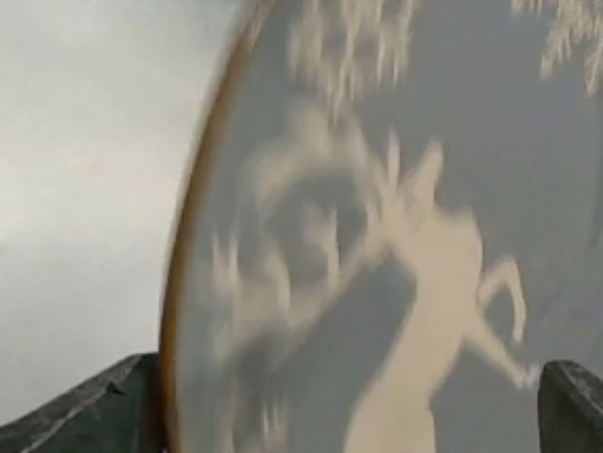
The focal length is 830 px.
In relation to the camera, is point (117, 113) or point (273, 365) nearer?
point (273, 365)

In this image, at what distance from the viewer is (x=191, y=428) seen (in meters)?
0.139

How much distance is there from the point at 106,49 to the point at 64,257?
103 mm

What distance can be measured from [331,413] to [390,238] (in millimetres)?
38

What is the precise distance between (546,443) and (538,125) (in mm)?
88

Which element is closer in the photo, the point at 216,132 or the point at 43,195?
the point at 216,132

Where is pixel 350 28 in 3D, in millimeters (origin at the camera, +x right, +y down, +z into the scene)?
(9, -34, 144)

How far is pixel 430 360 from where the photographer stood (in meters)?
0.188

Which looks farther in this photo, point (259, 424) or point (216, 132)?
point (259, 424)

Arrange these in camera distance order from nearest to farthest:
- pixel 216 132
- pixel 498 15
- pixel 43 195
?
pixel 216 132 < pixel 498 15 < pixel 43 195

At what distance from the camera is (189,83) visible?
42.5cm

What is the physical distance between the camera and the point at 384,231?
0.538 feet

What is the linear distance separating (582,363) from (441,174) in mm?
96

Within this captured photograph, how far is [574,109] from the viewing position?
0.687ft

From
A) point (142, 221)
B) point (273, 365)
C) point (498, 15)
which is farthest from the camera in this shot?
point (142, 221)

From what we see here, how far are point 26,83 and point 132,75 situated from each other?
0.055m

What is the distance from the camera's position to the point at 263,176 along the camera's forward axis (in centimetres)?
13.7

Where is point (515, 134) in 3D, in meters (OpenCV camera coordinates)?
(0.050, -0.022, 0.194)

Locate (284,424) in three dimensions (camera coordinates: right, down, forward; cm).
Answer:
(-0.3, 3.8, 15.7)

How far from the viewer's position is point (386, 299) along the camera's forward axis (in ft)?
0.558

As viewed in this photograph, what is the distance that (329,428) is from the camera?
6.61 inches

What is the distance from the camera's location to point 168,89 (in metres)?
0.415

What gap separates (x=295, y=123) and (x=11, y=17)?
0.261 metres
